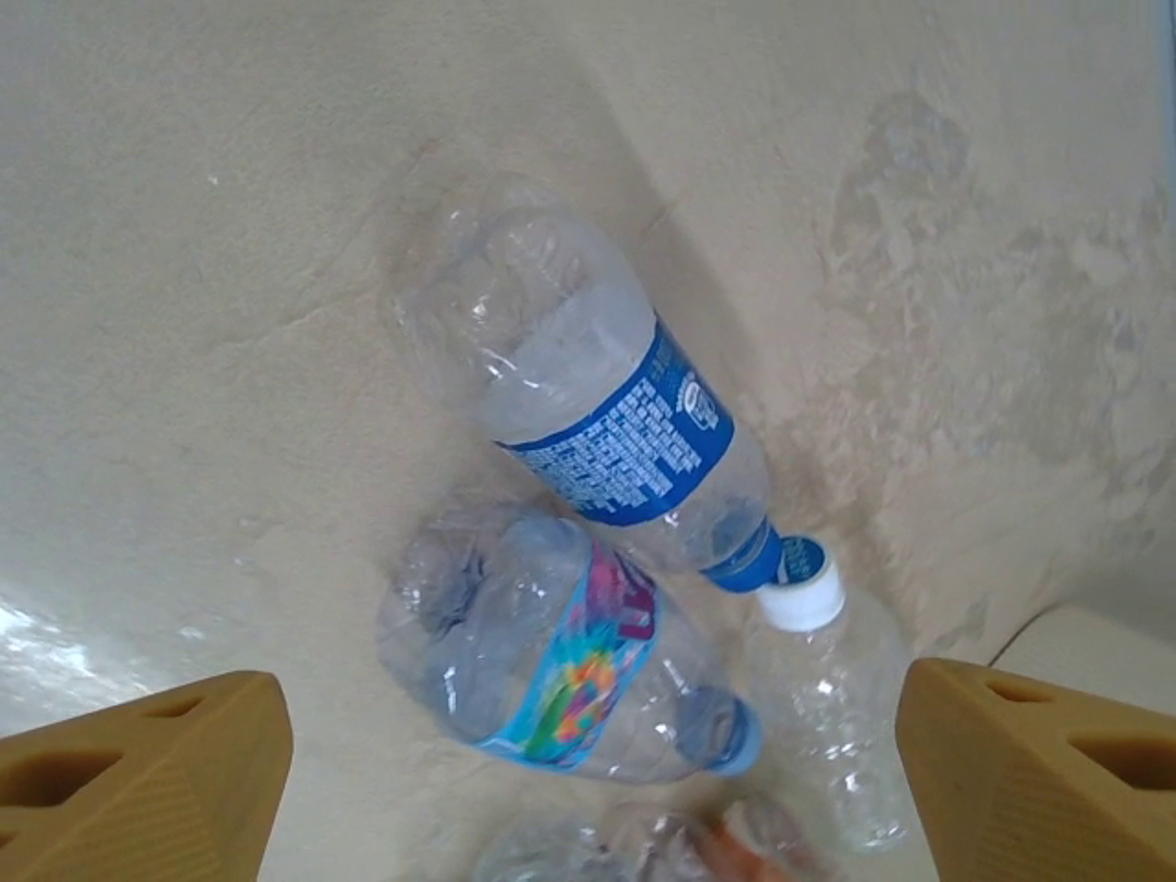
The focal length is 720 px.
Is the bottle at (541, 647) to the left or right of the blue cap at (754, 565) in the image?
Left
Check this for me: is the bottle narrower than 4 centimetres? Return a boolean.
False
